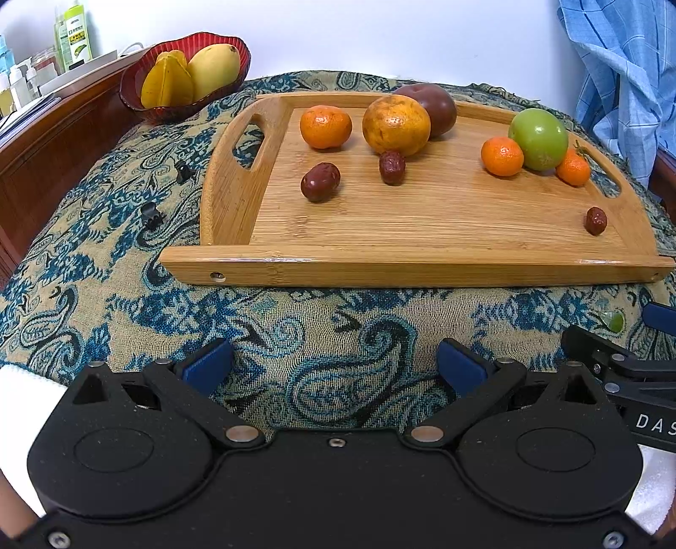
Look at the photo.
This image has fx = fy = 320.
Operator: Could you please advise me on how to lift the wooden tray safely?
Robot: Hold it by the handles at both ends and keep it level so that nothing rolls off.
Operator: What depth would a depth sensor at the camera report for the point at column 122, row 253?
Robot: The camera's distance to the point at column 122, row 253 comes out to 191 millimetres.
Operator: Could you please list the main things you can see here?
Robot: Fruit, a wooden tray, a red bowl, patterned cloth, blue fabric, bottles and a black gripper.
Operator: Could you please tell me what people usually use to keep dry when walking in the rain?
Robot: An umbrella or a raincoat.
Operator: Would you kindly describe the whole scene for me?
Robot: A wooden tray holding assorted fruit rests on a surface covered with a blue and beige paisley cloth. Behind it are a red bowl with yellow fruit, some bottles on a wooden surface and a blue fabric hanging on the right. A black two-sided gripper reaches in from the bottom edge.
